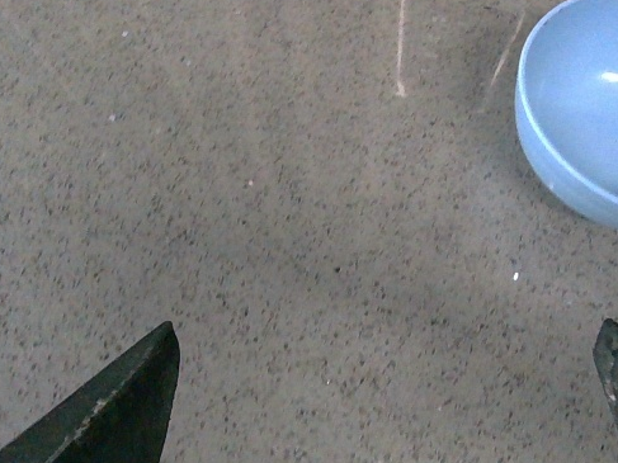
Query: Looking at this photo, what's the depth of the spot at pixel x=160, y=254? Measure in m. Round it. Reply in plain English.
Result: The z-distance from the camera to the spot at pixel x=160, y=254 is 0.26 m.
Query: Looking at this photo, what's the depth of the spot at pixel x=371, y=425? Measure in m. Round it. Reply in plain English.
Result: The z-distance from the camera to the spot at pixel x=371, y=425 is 0.22 m.
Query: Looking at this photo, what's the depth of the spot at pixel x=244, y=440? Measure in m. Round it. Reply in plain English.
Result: The z-distance from the camera to the spot at pixel x=244, y=440 is 0.22 m.
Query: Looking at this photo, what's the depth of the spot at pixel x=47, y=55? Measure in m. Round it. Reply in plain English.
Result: The z-distance from the camera to the spot at pixel x=47, y=55 is 0.33 m.
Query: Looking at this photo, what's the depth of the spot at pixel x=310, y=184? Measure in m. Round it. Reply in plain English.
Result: The z-distance from the camera to the spot at pixel x=310, y=184 is 0.28 m.
